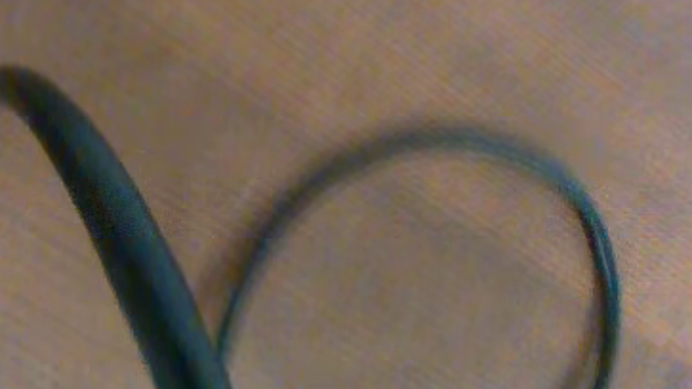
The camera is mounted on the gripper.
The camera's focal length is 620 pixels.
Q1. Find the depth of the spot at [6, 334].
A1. Approximately 16.2cm.

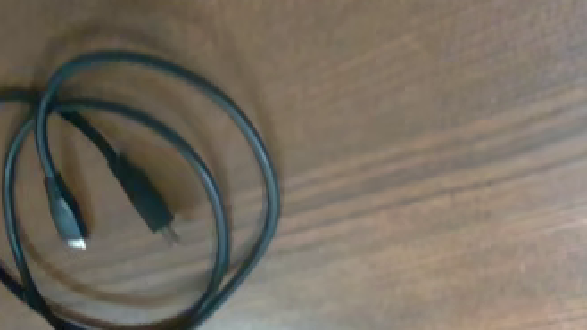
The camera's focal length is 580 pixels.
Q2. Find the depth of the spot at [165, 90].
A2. Approximately 26.8cm.

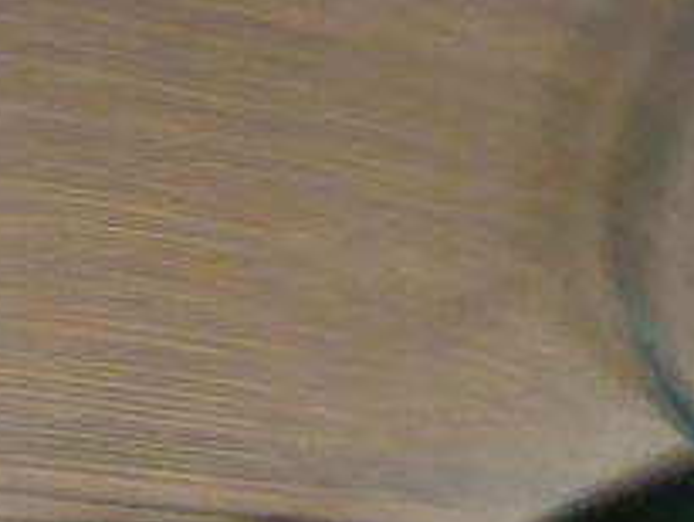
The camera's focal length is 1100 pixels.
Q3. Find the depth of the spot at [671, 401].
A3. Approximately 28.8cm.

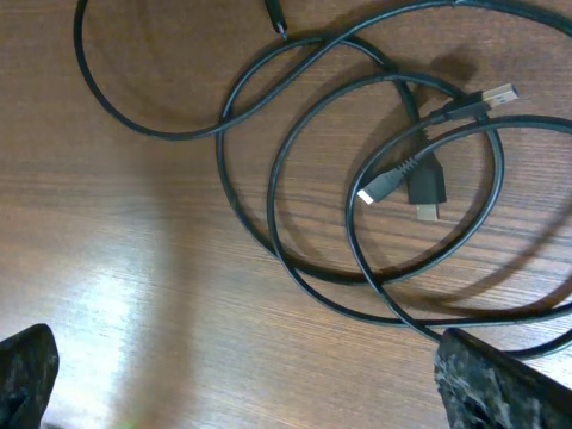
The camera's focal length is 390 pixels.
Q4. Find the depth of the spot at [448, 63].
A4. Approximately 22.4cm.

